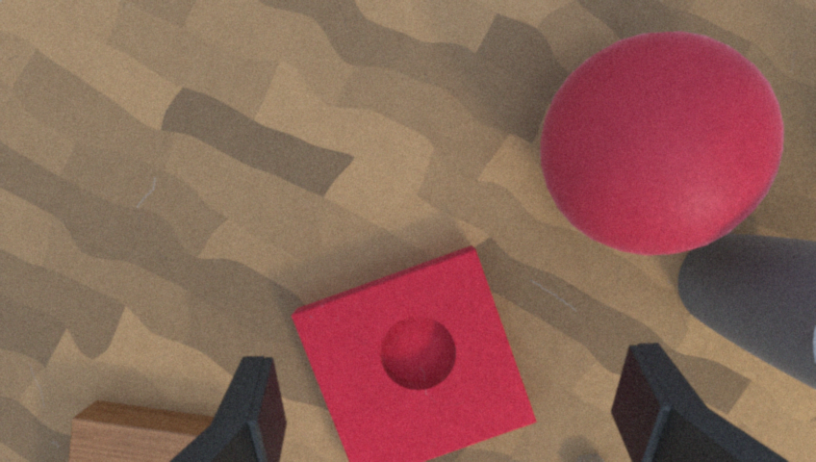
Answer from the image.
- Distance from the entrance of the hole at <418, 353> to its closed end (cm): 0.8
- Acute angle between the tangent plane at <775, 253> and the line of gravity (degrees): 1
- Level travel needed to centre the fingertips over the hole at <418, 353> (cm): 2.0
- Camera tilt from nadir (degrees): 6
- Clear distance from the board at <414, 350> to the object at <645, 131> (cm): 3.2
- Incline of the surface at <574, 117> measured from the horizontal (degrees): 63
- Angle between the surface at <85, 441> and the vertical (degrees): 90
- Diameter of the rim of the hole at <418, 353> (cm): 2.8
